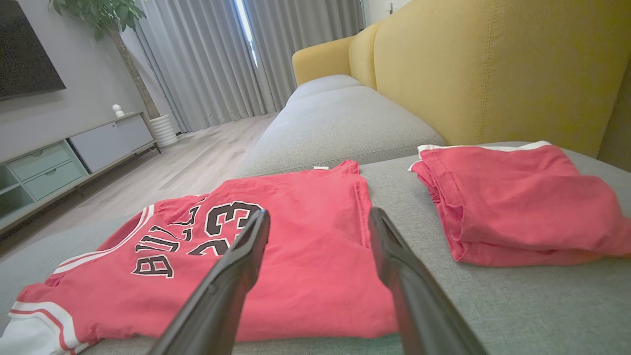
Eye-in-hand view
Input: From the camera's point of view, which is nearer: the spot at 287,21 or the spot at 129,200?
Output: the spot at 129,200
Input: Estimate the camera's range to the spot at 474,91. [mm] No need to be exact.
Output: about 490 mm
Input: Which is nearer to us in this shot, the spot at 192,67 or the spot at 500,66?
Output: the spot at 500,66
Input: What is the depth value of the spot at 393,234? [mm] No need to be exact.
Output: about 92 mm
Input: Estimate how far from the lens the spot at 480,129 is. [mm] No need to be exact.
Output: about 512 mm
Input: How far would I have to move to get from the spot at 192,67 to the spot at 129,200 in a straight line? [mm] No need to be exact.
Output: about 2523 mm
